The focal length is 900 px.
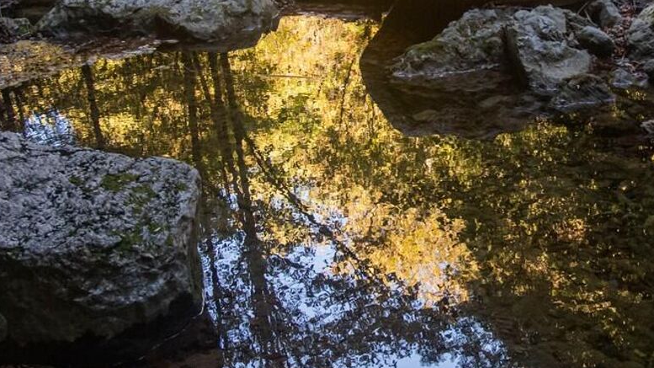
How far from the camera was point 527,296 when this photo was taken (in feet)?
15.4

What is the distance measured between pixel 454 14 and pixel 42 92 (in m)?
4.72

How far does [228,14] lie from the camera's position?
10.7m

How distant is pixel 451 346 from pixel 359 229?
1.45 meters

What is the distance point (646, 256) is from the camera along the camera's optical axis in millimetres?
4953

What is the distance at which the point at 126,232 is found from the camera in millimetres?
4268

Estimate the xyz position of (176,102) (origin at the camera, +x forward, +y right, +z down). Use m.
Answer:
(8.25, -1.31, -0.74)

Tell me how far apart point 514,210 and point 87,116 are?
3.88 meters

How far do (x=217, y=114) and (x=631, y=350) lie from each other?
467cm

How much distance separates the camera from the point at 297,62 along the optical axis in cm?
960

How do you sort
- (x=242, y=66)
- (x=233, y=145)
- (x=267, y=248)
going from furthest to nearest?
(x=242, y=66) → (x=233, y=145) → (x=267, y=248)

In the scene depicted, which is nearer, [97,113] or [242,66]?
[97,113]

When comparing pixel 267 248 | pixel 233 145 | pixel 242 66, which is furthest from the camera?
pixel 242 66

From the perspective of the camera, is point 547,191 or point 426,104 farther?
point 426,104

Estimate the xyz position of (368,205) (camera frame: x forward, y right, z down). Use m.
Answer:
(5.98, 0.28, 0.14)

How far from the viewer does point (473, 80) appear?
331 inches

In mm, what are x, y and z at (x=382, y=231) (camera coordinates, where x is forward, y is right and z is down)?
(5613, 352, 285)

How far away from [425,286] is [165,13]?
6556 mm

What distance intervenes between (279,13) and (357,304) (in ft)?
25.4

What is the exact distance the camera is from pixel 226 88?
28.7 feet

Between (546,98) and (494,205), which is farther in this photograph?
(546,98)

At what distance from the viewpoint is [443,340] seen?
14.5 feet

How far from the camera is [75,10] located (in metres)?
10.5
